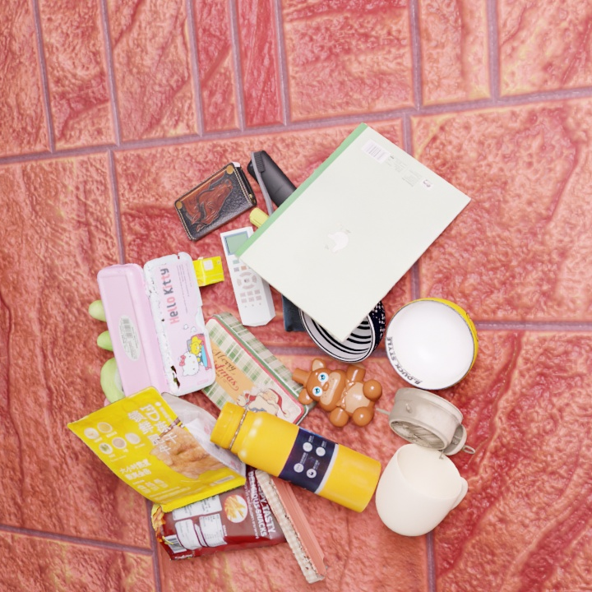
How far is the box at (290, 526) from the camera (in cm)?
111.1
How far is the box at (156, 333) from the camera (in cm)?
106.6
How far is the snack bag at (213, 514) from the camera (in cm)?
117.5
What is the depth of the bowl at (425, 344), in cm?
97.4
